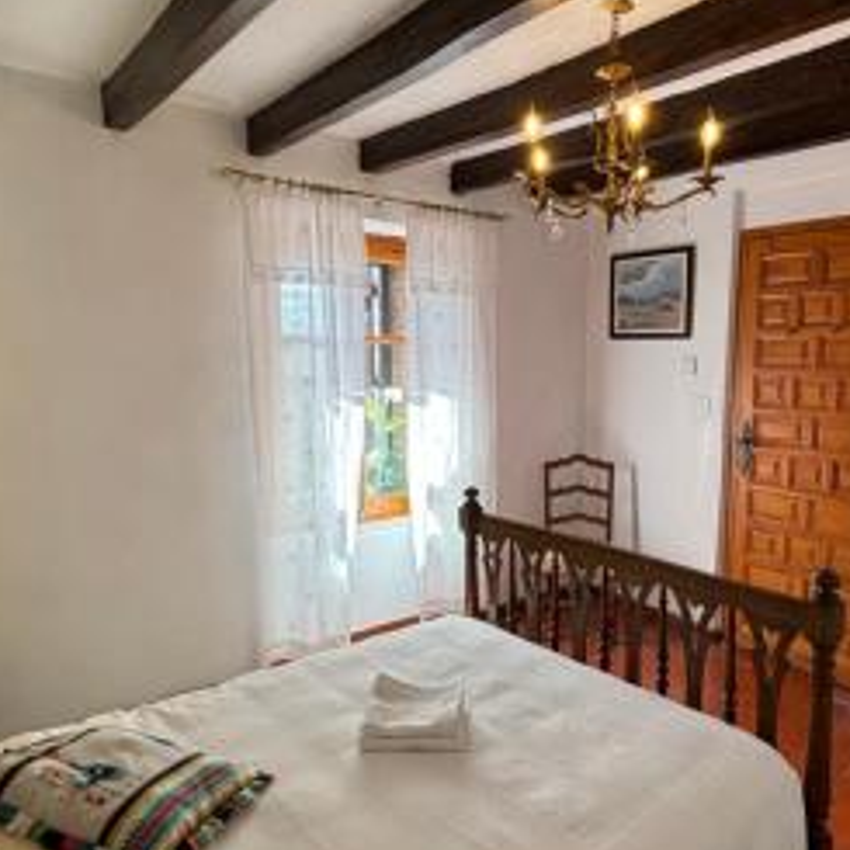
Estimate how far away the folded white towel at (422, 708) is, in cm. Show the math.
Endpoints: (361, 721), (471, 721)
True span: about 25.0 cm
Span in pixels = 471 - 361 = 110 px
Focal length: about 740 px
Depth = focal length * true span / span in pixels = 740 * 25.0 / 110 = 168.2 cm
